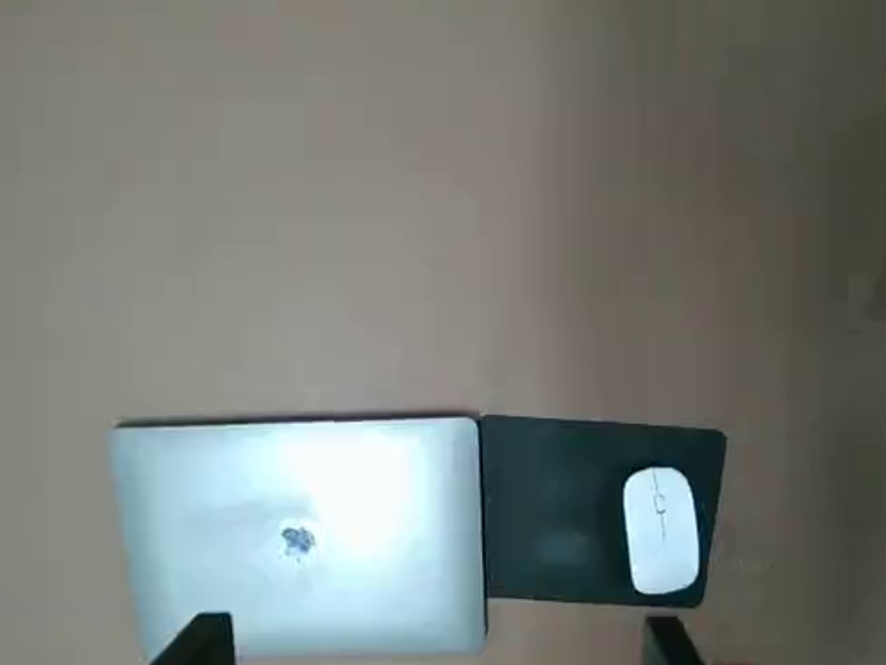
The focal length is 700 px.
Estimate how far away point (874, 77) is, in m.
0.521
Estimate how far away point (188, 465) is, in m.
0.572
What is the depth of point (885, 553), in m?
0.600
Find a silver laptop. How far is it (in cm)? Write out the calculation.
Location: (331, 531)
Opposite edges: (126, 543), (479, 534)
Apparent span = √((479 − 126)² + (543 − 534)²) = 353 px
Physical span ≈ 30.2 cm
Distance from the camera = focal length × physical span ÷ apparent span = 700 × 30.2 ÷ 353 = 59.9 cm
